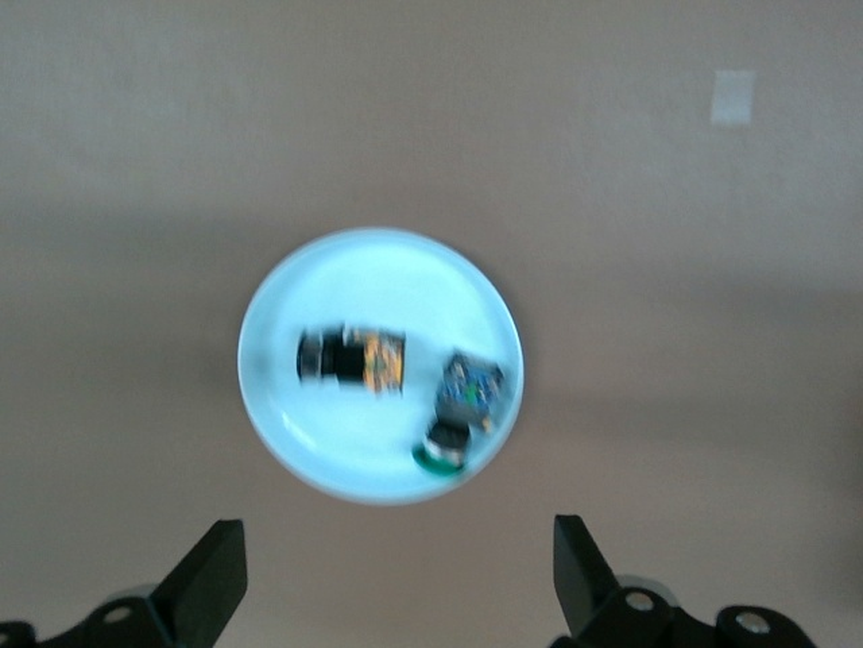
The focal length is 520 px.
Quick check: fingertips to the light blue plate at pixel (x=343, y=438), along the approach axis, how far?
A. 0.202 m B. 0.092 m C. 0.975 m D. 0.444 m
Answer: A
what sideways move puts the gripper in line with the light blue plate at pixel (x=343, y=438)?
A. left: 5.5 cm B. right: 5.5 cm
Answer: A
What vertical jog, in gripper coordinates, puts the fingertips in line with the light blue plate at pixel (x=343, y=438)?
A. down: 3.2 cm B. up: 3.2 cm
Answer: A
